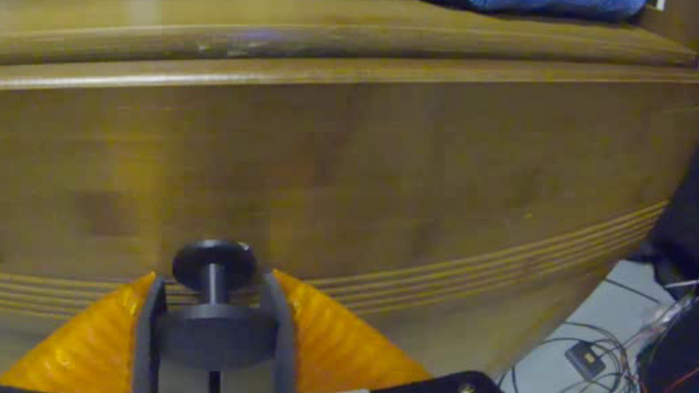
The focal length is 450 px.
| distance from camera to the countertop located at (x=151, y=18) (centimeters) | 11.2 |
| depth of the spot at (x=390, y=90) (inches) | 4.8 |
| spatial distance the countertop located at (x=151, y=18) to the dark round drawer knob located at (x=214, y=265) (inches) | 3.5 |
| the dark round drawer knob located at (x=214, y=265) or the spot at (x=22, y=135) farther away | dark round drawer knob located at (x=214, y=265) |
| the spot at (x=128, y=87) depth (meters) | 0.098 |
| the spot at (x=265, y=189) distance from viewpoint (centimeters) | 12.9 |
